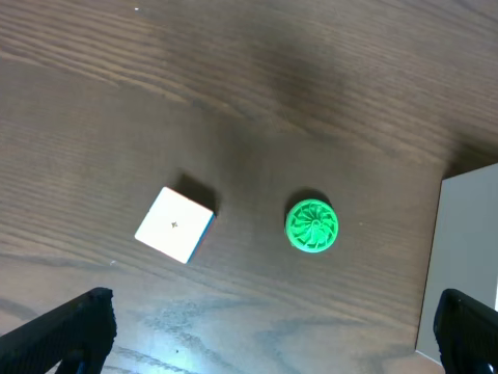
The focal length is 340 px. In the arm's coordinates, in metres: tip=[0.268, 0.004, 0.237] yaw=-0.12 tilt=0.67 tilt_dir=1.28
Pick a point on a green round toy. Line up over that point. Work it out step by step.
Green round toy: pixel (312, 223)
Spot straight below the gripper: (234, 269)
Offset right in the image ≈ 0.073 m
Offset up in the image ≈ 0.044 m
Image right, in the arm's axes = (cos(yaw), sin(yaw)) = (cos(-0.12), sin(-0.12)) = (0.993, -0.120)
Image up, in the arm's axes = (-sin(yaw), cos(yaw)) = (0.120, 0.993)
Move = offset right * image right + offset up * image up = 0.073 * (0.993, -0.120) + 0.044 * (0.120, 0.993) = (0.078, 0.035) m
New position = tip + move = (0.268, 0.004) + (0.078, 0.035) = (0.346, 0.039) m
Length of the move = sqrt(0.078^2 + 0.035^2) = 0.085 m
Lined up to begin with (within 0.02 m)? 0.085 >= 0.02, so no
